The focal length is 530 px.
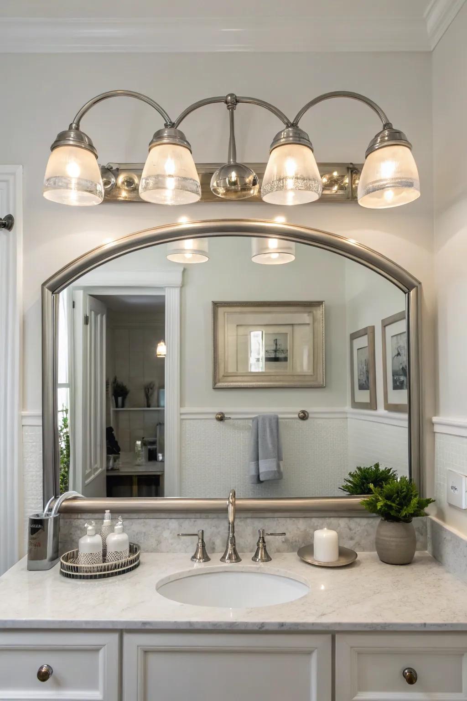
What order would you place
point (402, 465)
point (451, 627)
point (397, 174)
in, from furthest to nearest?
point (402, 465) > point (397, 174) > point (451, 627)

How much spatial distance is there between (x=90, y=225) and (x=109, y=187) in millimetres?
144

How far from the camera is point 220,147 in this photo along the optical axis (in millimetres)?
1807

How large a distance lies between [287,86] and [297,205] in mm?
430

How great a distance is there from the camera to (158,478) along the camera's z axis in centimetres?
174

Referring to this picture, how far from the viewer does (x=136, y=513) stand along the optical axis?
1729 mm

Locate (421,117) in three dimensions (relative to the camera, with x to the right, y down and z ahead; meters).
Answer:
(0.64, -0.79, 1.81)

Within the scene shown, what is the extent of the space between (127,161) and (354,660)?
161 cm

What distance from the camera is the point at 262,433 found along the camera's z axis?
5.72 feet

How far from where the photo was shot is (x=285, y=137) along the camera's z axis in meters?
1.48

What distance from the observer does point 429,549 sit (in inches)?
67.9

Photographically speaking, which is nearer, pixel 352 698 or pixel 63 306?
pixel 352 698

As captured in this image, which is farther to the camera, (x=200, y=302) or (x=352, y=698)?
(x=200, y=302)

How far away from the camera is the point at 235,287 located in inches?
69.5

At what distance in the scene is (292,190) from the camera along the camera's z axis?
4.88ft

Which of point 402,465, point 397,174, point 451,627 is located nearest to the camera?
point 451,627

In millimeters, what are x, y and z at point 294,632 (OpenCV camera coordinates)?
(144, 662, 1256)

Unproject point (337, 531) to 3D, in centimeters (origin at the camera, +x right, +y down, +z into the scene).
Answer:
(34, 59, 174)

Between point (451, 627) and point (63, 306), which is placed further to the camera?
point (63, 306)

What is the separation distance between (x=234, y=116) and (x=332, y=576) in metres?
1.48

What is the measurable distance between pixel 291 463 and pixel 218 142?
1.10 m

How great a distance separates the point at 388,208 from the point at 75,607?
1.48 m

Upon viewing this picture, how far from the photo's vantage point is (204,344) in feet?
5.77
